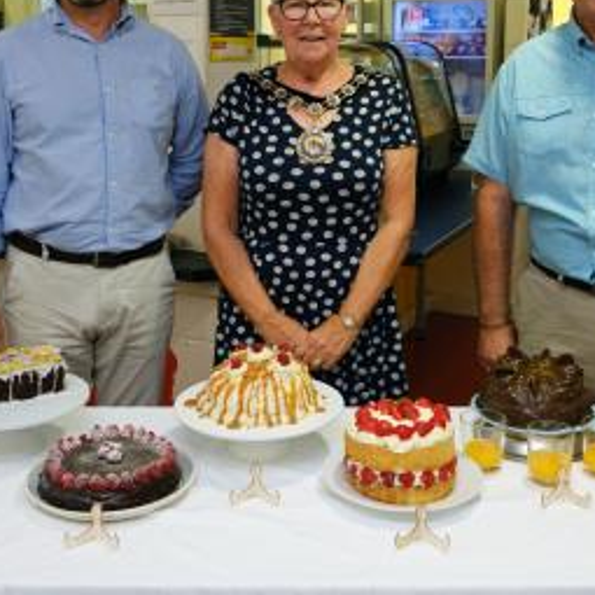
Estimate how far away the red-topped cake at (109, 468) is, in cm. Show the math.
Edges: (38, 473), (182, 469)
Real size ≈ 24.6 cm
Size in the image = √((182 - 38)² + (473 - 469)²) = 144 px
Focal length ≈ 880 px
Distance from the camera = focal length · real size / size in the image = 880 · 24.6 / 144 = 150.3 cm
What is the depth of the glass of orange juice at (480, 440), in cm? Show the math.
Edges: (482, 415), (483, 472)
Real size ≈ 11.0 cm
Size in the image = √((483 - 482)² + (472 - 415)²) = 57 px
Distance from the camera = focal length · real size / size in the image = 880 · 11.0 / 57 = 169.8 cm
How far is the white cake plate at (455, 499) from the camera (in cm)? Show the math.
Edges: (322, 483), (482, 483)
Real size ≈ 27.4 cm
Size in the image = 482 - 322 = 160 px
Distance from the camera = focal length · real size / size in the image = 880 · 27.4 / 160 = 150.7 cm
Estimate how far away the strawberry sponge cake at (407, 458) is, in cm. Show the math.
Edges: (343, 451), (457, 451)
Real size ≈ 18.9 cm
Size in the image = 457 - 343 = 114 px
Distance from the camera = focal length · real size / size in the image = 880 · 18.9 / 114 = 145.9 cm
